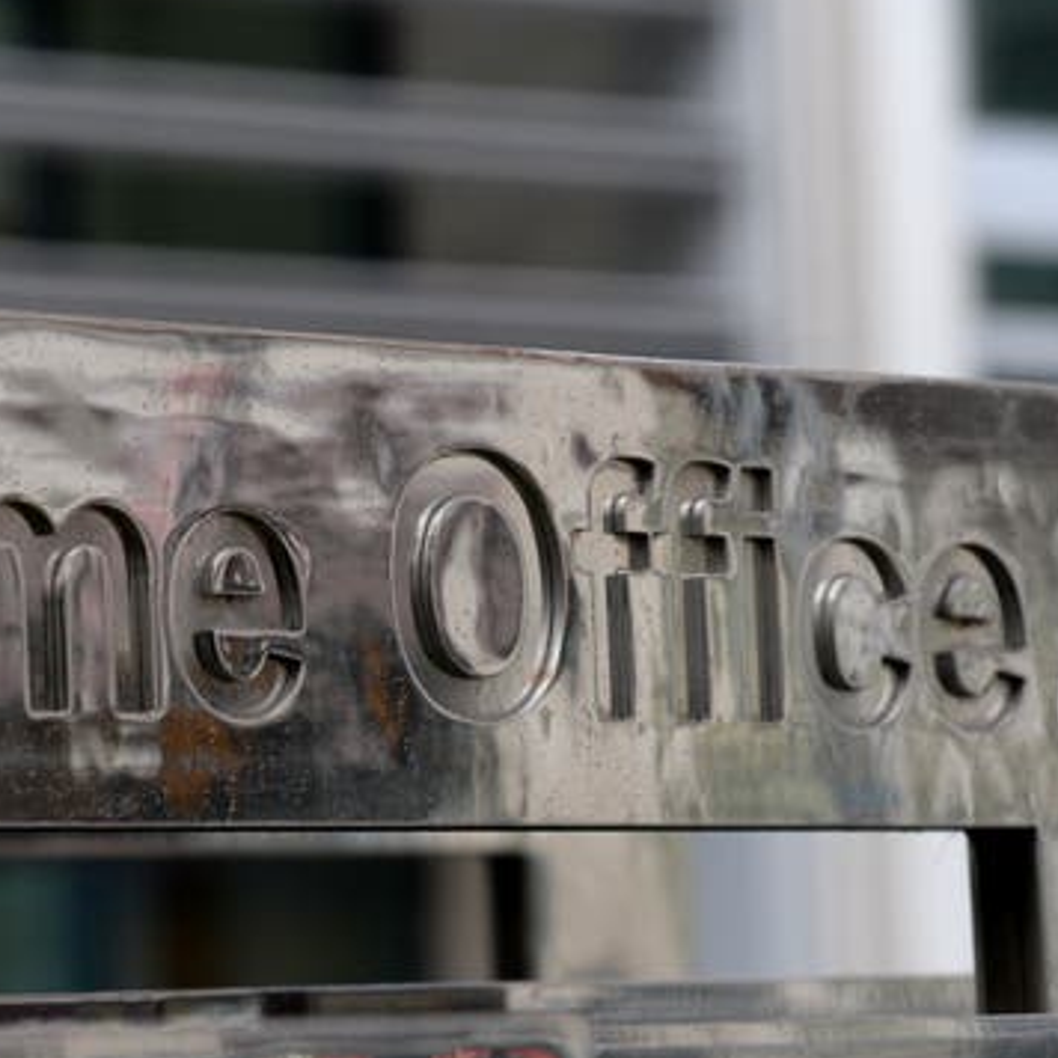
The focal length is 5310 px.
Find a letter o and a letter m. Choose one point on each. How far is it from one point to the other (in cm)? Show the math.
Letter o: at (474, 583), depth ~ 213.4 cm
Letter m: at (46, 610), depth ~ 203.4 cm
Offset in the image plane ~ 16.8 cm
Depth offset = 213.4 - 203.4 = 10.0 cm
Total distance = sqrt(offset in the image plane**2 + depth offset**2) = sqrt(16.8**2 + 10.0**2) = 19.6 cm
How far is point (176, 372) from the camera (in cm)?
206.8
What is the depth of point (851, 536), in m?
2.221
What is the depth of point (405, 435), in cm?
212.2
